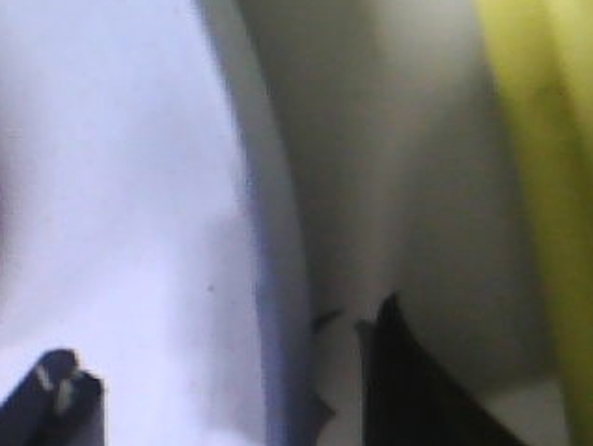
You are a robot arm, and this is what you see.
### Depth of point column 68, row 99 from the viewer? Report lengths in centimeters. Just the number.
14.8

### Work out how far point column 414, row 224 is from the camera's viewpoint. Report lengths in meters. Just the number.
0.122

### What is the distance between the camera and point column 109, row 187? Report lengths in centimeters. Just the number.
14.6

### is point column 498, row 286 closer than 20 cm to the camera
yes

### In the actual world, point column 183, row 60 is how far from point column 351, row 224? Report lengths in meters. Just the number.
0.034

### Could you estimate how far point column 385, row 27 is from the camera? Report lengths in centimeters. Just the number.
11.8

